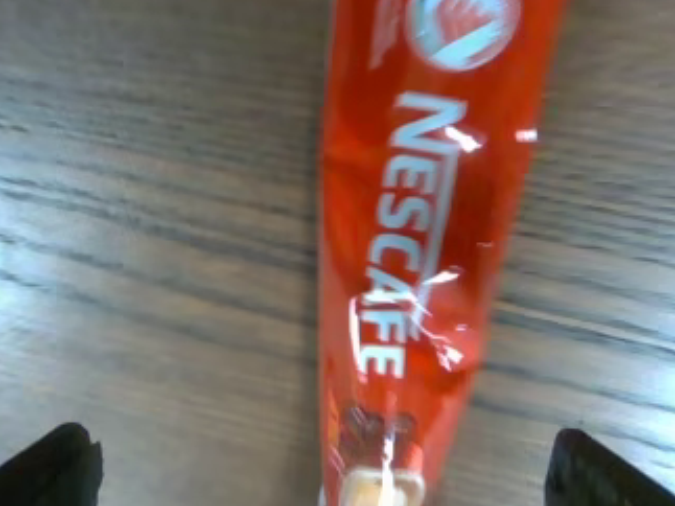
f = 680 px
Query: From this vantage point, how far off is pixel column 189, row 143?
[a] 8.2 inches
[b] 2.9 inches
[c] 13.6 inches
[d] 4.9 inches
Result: [d] 4.9 inches
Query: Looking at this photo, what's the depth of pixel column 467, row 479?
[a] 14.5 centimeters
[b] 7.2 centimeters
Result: [a] 14.5 centimeters
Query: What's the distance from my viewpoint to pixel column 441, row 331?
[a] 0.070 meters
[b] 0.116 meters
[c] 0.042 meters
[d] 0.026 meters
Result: [b] 0.116 meters
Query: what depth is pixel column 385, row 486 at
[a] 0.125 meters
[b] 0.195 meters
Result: [a] 0.125 meters
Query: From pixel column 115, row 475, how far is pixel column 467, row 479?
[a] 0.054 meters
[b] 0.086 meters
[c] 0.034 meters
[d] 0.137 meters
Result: [b] 0.086 meters
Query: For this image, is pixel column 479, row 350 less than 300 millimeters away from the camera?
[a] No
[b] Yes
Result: [b] Yes
